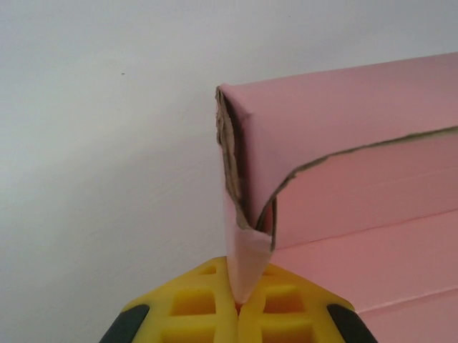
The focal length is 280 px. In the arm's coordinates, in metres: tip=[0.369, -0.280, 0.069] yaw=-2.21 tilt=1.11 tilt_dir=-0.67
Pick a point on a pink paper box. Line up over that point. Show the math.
Pink paper box: at (371, 214)
Spot straight below the gripper: (227, 308)
Gap right in the image ≈ 0.074 m
Gap up in the image ≈ 0.043 m
Image right, in the arm's axes = (cos(yaw), sin(yaw)) = (cos(-2.21), sin(-2.21)) = (-0.597, -0.803)
Image up, in the arm's axes = (-sin(yaw), cos(yaw)) = (0.803, -0.597)
Move = gap right × image right + gap up × image up = 0.074 × (-0.597, -0.803) + 0.043 × (0.803, -0.597) = (-0.010, -0.085) m
Target = tip + move = (0.369, -0.280) + (-0.010, -0.085) = (0.359, -0.365) m
Distance to move = √((-0.010)² + (-0.085)²) = 0.086 m
Lined up before the move (within 0.02 m)? 0.086 ≥ 0.02, so no
